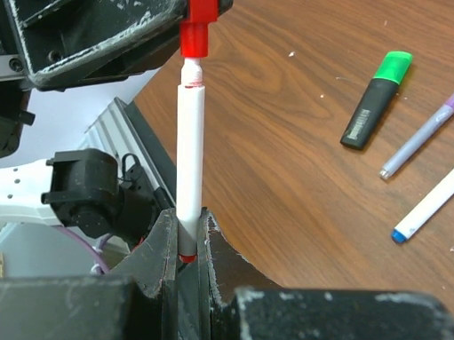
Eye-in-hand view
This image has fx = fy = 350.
Between the green cap near (396, 61) and the red cap near (195, 46), which would min() with key set to pixel x return, the red cap near (195, 46) or the green cap near (396, 61)? Answer: the red cap
From the camera's view, which of left or right makes the statement 'the red cap near (195, 46) lies to the ___ of the green cap near (396, 61)' true? Answer: left
If the red cap near (195, 46) and the blue cap near (399, 237) were slid sideways until both sat on one line of sight from the camera, which would block the view of the other, the blue cap near (399, 237) or the red cap near (195, 46)? Answer: the red cap
